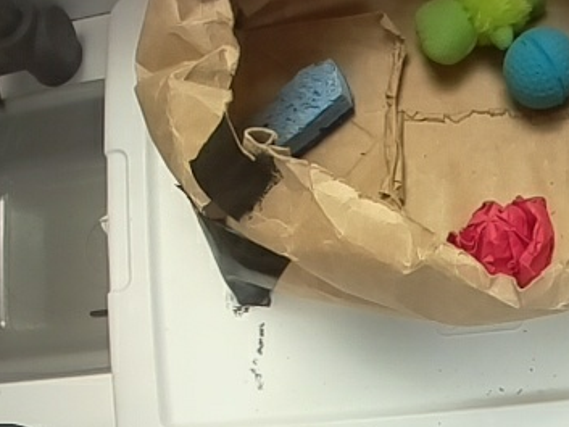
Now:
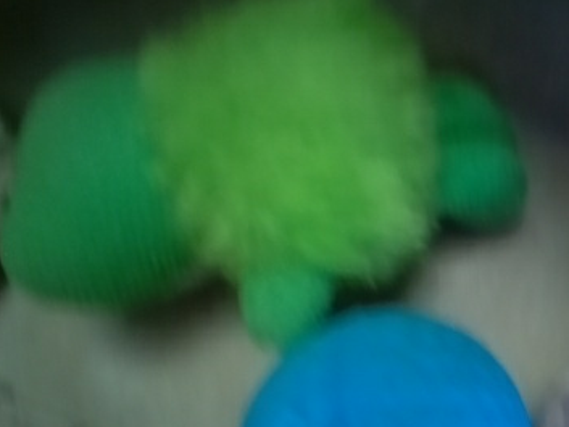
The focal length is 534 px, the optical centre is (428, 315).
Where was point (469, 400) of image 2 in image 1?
[556, 34]
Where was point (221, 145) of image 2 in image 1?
[481, 2]
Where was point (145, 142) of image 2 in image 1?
[461, 8]
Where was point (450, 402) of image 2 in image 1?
[552, 34]
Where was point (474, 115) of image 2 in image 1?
out of view
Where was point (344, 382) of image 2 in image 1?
[529, 39]
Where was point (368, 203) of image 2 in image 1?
[517, 3]
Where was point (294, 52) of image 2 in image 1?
out of view
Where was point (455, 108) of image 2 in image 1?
out of view
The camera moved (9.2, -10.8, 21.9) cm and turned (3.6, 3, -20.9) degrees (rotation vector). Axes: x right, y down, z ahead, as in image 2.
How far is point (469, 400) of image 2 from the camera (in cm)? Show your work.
Same point in image 1: (556, 34)
Lens distortion: too large to triangulate
Depth by eye ≈ 6.2 cm
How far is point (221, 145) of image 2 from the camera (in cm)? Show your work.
Same point in image 1: (481, 2)
Lens distortion: too large to triangulate
Depth by eye ≈ 6.4 cm
